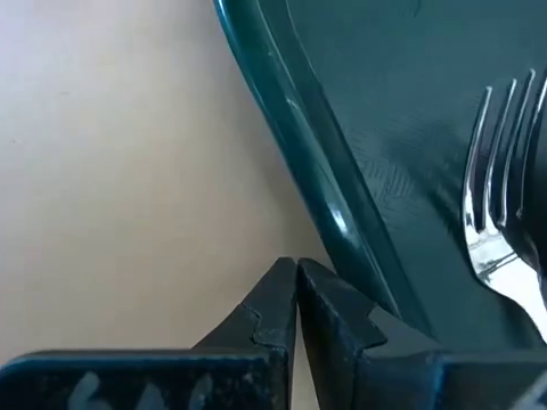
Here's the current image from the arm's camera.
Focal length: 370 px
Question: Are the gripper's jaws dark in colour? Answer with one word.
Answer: Yes

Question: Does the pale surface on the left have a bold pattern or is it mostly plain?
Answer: The pale surface is mostly plain.

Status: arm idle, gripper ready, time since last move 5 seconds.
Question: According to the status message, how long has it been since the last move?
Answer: It has been 5 seconds since the last move.

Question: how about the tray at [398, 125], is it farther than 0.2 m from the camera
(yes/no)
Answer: no

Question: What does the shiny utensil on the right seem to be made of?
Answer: It seems to be made of metal.

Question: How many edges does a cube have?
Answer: A cube has twelve edges.

